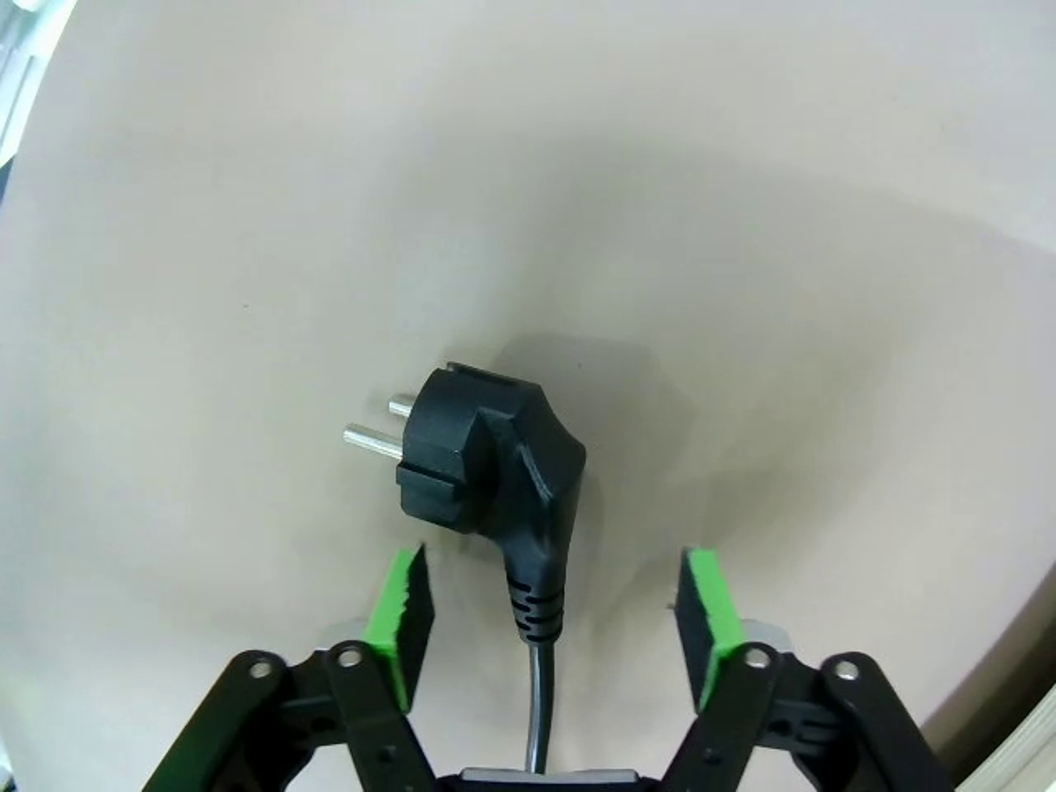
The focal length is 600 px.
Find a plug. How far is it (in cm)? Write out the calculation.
Location: (489, 466)
Edge pixels: (456, 530), (571, 436)
Size in the image = sqrt((571 - 456)**2 + (530 - 436)**2) = 149 px
Physical size ~ 3.2 cm
Distance = focal length * physical size / size in the image = 600 * 3.2 / 149 = 12.9 cm
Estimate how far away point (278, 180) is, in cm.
13.2
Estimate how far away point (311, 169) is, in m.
0.131
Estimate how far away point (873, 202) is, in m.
0.131
